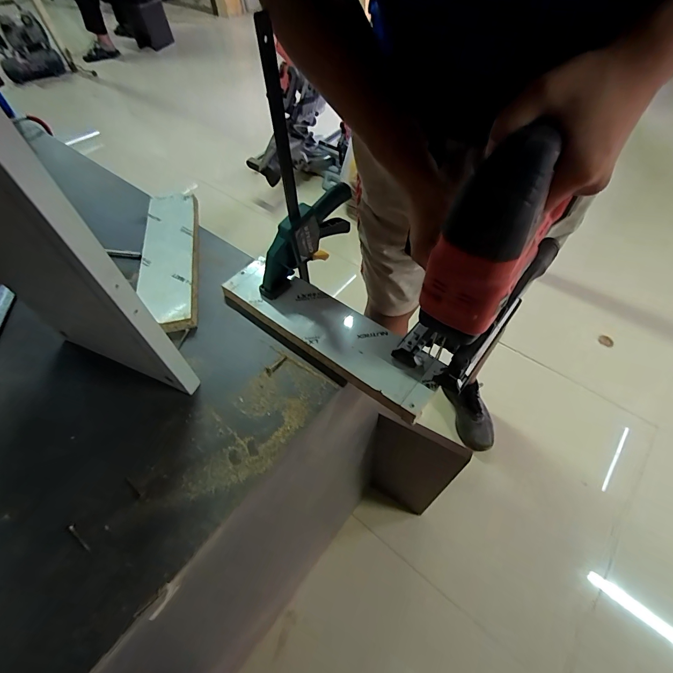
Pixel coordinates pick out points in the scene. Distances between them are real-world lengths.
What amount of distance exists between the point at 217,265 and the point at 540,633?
1.20 m

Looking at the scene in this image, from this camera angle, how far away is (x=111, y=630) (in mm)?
288

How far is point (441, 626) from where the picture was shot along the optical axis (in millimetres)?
974

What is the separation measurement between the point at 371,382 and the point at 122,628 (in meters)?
0.29

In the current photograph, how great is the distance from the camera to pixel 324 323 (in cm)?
43.4

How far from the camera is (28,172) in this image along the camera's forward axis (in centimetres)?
20.1

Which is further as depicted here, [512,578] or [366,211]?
[512,578]

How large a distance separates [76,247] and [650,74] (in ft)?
1.34

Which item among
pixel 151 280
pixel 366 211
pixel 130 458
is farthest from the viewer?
pixel 366 211

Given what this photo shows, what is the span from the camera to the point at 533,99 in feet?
0.84

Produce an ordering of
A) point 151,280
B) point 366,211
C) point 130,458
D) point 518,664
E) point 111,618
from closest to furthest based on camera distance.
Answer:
1. point 111,618
2. point 130,458
3. point 151,280
4. point 366,211
5. point 518,664

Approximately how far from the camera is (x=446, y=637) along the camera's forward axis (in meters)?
0.96

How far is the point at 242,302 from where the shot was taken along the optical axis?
464 millimetres

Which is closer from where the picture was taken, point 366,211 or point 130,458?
point 130,458

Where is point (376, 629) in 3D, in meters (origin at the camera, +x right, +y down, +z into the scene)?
(0.106, 0.781, 0.962)

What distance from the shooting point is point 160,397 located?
404 mm

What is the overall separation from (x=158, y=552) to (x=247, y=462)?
0.10 m

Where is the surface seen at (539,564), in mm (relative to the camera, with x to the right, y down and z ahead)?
(585, 658, 1041)

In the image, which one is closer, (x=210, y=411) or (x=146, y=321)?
(x=146, y=321)

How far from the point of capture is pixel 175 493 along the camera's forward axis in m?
0.35

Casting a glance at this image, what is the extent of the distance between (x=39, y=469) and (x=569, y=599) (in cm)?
124.9

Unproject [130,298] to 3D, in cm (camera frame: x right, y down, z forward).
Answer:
(-16.6, -3.1, 29.1)

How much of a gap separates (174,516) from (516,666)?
105.9 centimetres
